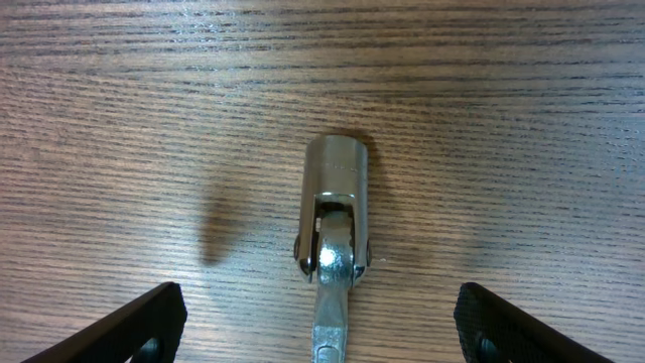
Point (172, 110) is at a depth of 9 cm.
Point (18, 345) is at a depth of 13 cm.
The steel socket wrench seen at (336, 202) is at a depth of 7 cm.
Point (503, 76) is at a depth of 8 cm.
